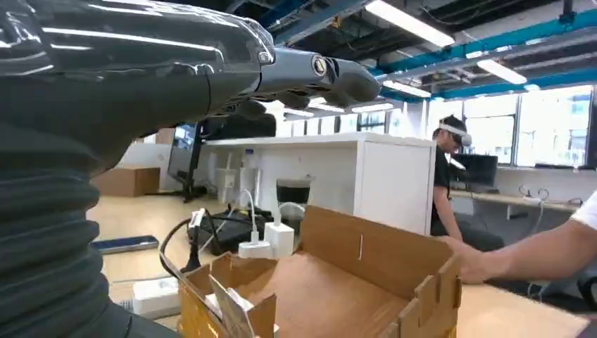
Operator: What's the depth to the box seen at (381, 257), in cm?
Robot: about 30 cm
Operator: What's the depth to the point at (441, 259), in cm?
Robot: about 26 cm
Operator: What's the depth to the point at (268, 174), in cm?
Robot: about 116 cm
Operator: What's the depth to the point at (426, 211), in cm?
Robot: about 57 cm
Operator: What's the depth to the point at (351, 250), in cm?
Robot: about 33 cm
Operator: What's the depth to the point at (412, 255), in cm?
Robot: about 28 cm
